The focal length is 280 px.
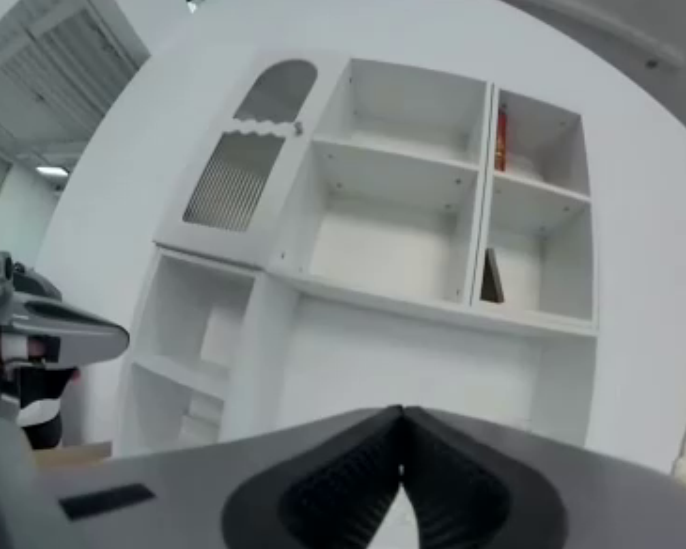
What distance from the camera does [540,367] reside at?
617 mm

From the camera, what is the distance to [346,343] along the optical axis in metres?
0.75

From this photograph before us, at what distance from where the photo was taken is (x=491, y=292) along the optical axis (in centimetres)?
48.4

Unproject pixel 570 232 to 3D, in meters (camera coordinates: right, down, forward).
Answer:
(0.563, -0.107, 0.558)

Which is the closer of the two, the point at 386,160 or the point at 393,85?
the point at 386,160

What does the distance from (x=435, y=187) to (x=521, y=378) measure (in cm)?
56.9

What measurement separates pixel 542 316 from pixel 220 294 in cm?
83.1

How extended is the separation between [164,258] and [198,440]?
1.659ft

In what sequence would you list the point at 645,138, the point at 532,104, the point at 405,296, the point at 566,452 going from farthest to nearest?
the point at 645,138, the point at 532,104, the point at 405,296, the point at 566,452

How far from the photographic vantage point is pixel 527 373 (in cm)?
64.1

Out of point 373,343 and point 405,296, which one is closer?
point 405,296

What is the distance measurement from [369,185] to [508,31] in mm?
1219

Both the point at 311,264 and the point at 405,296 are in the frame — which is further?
the point at 311,264

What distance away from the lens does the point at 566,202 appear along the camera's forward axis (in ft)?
1.69

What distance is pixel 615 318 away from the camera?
0.61m

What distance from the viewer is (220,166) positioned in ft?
2.07

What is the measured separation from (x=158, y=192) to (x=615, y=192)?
1.67 meters

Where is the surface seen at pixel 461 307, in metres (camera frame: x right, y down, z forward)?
(0.214, 0.062, 0.483)

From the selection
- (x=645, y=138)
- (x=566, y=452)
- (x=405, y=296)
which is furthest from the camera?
(x=645, y=138)

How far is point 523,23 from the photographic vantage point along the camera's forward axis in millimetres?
984

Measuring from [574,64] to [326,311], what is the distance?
1586mm

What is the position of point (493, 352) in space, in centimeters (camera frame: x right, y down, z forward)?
(39.6, 21.6, 67.2)

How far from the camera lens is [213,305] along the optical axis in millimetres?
831
